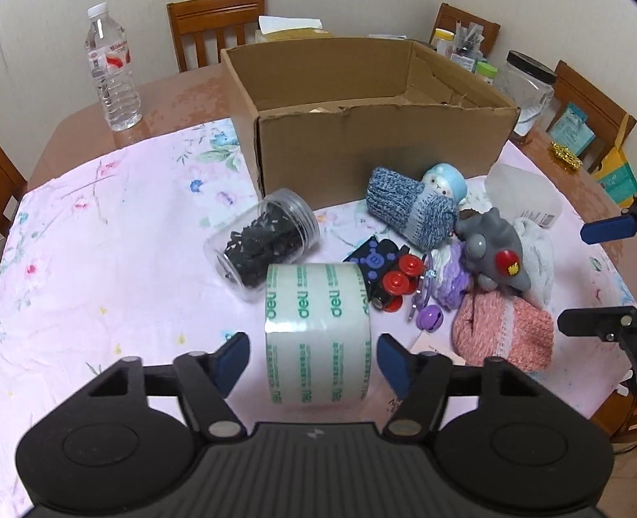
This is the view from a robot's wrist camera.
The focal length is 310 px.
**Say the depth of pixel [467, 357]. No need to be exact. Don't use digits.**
Seven inches

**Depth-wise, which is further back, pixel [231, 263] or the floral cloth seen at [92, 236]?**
The floral cloth seen at [92, 236]

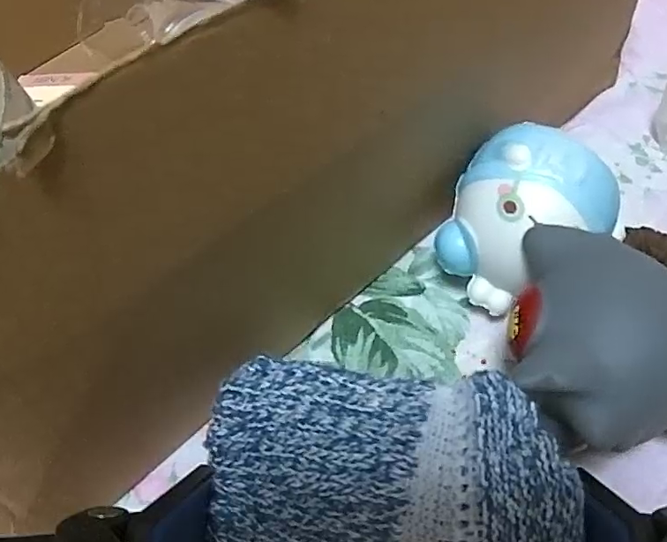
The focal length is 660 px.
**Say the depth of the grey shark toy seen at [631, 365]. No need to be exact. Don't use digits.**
Five inches

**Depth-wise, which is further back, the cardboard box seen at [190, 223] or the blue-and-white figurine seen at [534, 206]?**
The blue-and-white figurine

